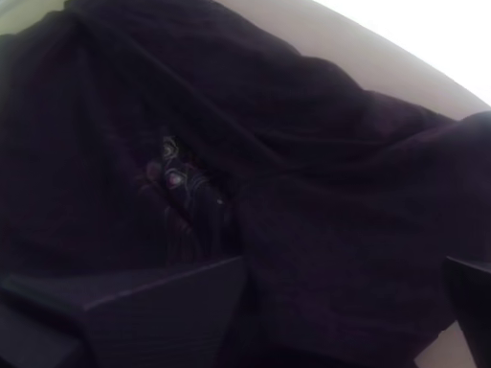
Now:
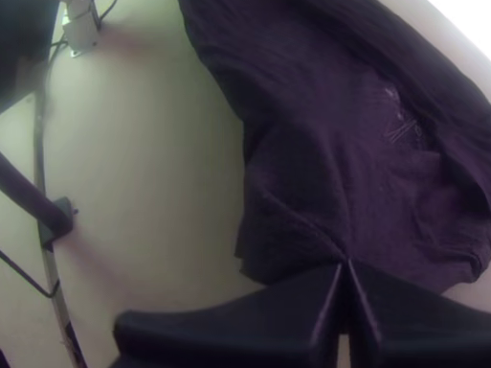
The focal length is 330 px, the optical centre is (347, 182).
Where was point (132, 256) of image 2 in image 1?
out of view
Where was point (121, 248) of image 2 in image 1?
out of view
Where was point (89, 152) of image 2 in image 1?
out of view
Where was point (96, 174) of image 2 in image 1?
out of view
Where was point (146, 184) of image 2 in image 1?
out of view
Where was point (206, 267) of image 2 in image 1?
out of view
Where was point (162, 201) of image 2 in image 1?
out of view
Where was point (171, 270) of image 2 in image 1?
out of view
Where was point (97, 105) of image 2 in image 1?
out of view
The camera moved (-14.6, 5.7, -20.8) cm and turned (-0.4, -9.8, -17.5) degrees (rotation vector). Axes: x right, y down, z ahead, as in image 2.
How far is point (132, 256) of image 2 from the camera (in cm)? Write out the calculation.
Match in image 1: out of view, so can't triangulate
Estimated depth ≈ 27.7 cm
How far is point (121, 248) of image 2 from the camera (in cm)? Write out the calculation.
Match in image 1: out of view, so can't triangulate
Estimated depth ≈ 27.7 cm
